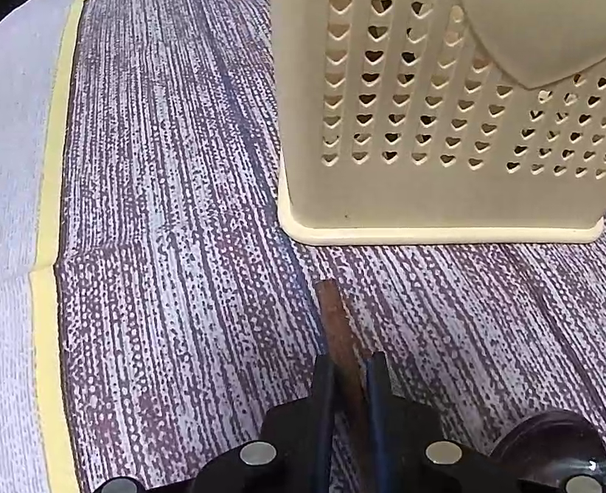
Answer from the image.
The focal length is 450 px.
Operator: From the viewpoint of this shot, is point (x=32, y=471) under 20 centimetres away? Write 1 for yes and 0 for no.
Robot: 1
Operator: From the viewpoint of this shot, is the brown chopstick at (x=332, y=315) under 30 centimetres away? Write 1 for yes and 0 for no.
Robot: 1
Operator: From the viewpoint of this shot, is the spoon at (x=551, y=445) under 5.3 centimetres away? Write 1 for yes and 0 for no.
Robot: 0
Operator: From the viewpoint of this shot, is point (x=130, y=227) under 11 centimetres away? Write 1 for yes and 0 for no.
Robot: 0
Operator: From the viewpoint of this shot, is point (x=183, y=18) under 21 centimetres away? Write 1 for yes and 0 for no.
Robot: 0
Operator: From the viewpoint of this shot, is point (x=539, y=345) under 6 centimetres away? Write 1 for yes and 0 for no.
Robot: 0
